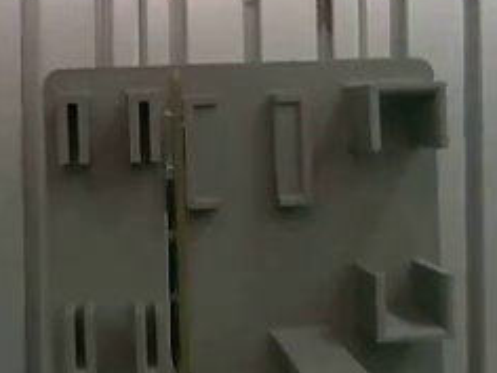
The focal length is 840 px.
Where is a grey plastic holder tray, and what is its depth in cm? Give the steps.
Pixel: (321, 287)
Opposite edges: (45, 270), (445, 270)
Span in pixels = 445 - 45 = 400 px
True span ≈ 20.1 cm
Depth = focal length · true span / span in pixels = 840 · 20.1 / 400 = 42.2 cm
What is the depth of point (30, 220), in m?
0.45
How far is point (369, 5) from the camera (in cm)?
44.7
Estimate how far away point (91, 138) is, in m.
0.43
